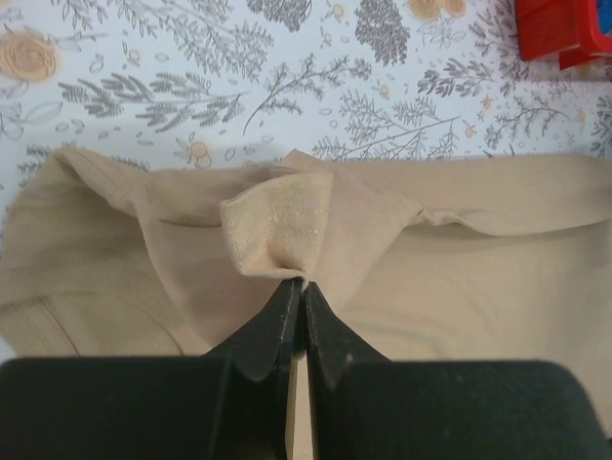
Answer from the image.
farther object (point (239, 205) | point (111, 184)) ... point (111, 184)
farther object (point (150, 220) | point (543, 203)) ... point (543, 203)
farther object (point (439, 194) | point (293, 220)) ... point (439, 194)
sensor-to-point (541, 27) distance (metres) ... 0.403
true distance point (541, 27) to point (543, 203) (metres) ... 0.177
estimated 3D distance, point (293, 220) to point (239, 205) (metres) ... 0.023
